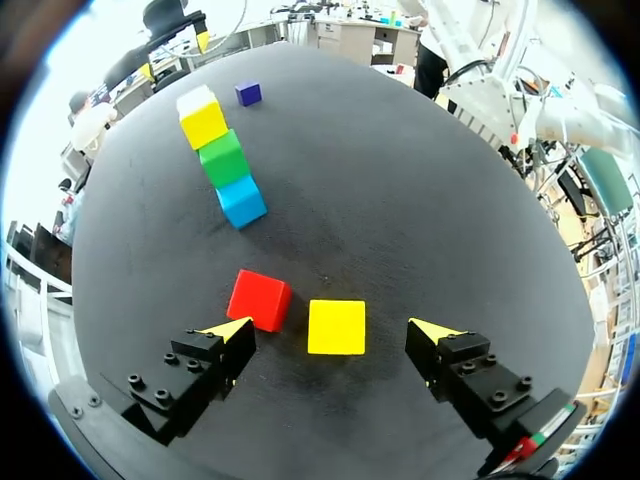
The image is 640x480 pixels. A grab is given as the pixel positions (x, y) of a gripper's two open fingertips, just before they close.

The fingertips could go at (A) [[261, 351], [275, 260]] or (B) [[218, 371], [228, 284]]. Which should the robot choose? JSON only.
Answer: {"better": "A", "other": "slips"}

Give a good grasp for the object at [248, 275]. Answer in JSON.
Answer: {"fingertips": [[251, 343], [276, 266]]}

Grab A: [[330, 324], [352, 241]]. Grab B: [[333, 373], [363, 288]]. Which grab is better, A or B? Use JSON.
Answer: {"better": "B", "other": "finger_hits_object"}

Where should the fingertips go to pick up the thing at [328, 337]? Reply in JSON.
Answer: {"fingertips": [[295, 327], [375, 328]]}

